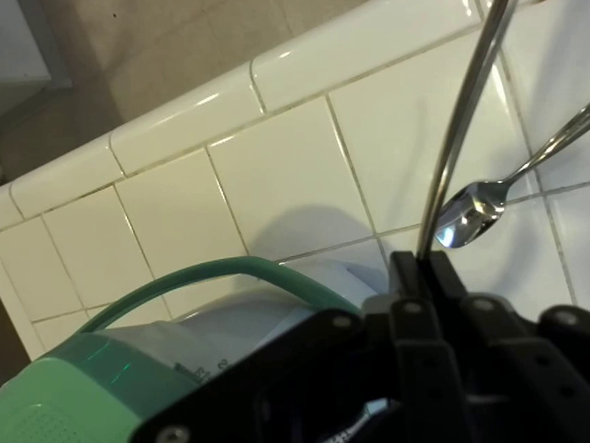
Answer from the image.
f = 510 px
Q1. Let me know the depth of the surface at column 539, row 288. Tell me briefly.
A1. About 0.31 metres.

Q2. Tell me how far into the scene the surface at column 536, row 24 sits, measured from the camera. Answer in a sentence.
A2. It's roughly 0.27 metres from the lens.

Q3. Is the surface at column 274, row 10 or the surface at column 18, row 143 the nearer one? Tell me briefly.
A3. Looks like the surface at column 274, row 10.

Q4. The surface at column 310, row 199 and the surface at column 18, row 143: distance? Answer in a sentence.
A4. They're about 2.08 metres apart.

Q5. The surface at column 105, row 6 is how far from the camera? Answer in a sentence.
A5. The camera is 1.70 metres from the surface at column 105, row 6.

